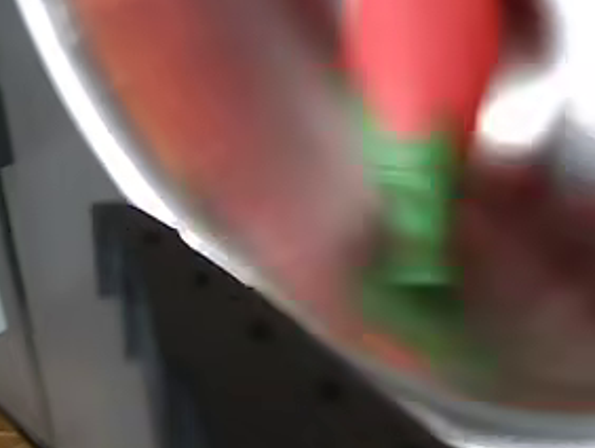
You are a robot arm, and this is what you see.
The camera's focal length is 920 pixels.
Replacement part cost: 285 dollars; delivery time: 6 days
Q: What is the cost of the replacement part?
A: 285 dollars
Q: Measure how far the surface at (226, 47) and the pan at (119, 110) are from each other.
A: That's roughly 1.5 inches.
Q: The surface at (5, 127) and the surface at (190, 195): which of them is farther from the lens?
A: Looks like the surface at (5, 127).
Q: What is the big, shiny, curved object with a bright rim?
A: A metal bowl or pan
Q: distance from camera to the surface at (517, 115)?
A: Roughly 10.1 inches from the viewpoint.
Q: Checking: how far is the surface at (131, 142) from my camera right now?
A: I'd estimate 9.5 inches.
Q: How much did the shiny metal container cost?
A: The photo doesn't show what it cost, so I can't tell.
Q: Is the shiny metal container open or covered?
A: Open
